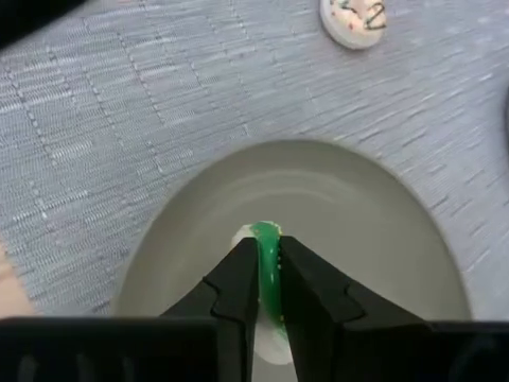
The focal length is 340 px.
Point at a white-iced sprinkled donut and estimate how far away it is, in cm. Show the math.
Position in the image: (353, 17)
Edges: (323, 24), (385, 24)
Size in the image = 385 - 323 = 62 px
True size ≈ 4.3 cm
Depth = focal length · true size / size in the image = 340 · 4.3 / 62 = 23.6 cm
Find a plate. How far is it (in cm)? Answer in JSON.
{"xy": [305, 185], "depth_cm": 19.1}
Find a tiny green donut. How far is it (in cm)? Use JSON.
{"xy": [270, 304], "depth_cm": 9.4}
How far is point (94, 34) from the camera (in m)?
0.174
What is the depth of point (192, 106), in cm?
18.6
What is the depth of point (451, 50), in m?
0.296
